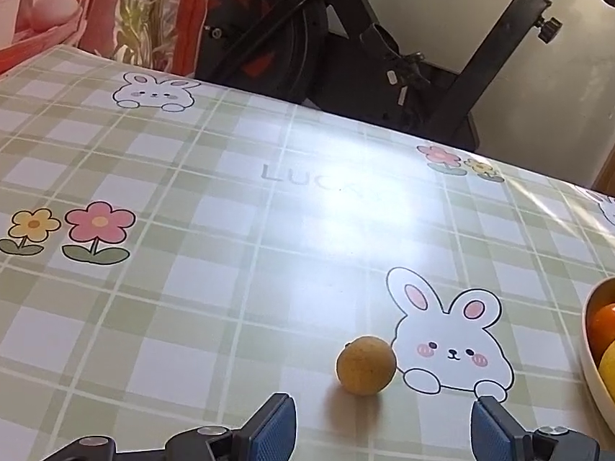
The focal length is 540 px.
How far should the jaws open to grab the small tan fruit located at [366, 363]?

Approx. 2.7 centimeters

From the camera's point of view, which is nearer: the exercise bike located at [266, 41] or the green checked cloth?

The green checked cloth

